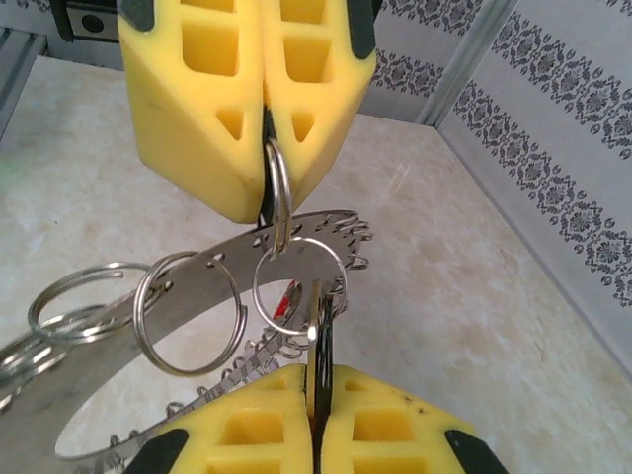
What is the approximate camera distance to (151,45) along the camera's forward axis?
6.7 centimetres

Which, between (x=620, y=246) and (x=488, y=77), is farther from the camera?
(x=488, y=77)

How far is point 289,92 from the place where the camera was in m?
0.07

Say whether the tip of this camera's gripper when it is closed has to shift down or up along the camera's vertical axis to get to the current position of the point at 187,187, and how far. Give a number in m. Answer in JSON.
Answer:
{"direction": "up", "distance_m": 0.047}

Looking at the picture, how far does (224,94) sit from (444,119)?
870 millimetres

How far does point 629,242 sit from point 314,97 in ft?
2.03

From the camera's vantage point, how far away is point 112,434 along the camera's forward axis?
0.27 meters

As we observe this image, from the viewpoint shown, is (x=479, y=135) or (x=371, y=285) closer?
(x=371, y=285)

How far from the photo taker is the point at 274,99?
73 millimetres

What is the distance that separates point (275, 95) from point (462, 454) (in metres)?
0.07

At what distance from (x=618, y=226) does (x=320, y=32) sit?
24.45 inches

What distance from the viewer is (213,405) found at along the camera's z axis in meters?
0.07

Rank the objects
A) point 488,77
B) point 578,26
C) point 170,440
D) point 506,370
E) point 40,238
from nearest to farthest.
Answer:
point 170,440 → point 40,238 → point 506,370 → point 578,26 → point 488,77

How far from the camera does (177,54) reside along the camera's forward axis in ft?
0.22

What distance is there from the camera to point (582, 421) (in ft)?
1.36

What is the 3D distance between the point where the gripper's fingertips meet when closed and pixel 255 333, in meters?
0.28

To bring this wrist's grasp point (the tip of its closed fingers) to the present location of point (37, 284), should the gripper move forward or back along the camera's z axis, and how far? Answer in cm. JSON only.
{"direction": "forward", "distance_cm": 22.9}

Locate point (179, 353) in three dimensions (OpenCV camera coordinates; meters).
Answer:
(-0.114, 0.093, 0.323)

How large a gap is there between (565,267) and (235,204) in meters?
0.66

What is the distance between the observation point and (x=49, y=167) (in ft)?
1.35

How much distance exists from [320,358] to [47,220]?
0.39 meters

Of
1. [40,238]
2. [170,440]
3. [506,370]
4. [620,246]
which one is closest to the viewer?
[170,440]

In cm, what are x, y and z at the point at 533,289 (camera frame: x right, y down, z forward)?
(30.8, 6.9, 54.6)

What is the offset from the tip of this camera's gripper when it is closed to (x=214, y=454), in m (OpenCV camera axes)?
(-0.016, -0.003, -0.036)

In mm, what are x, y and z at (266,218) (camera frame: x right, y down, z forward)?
(-10, -4, 78)

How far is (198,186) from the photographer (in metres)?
0.08

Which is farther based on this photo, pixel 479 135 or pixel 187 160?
pixel 479 135
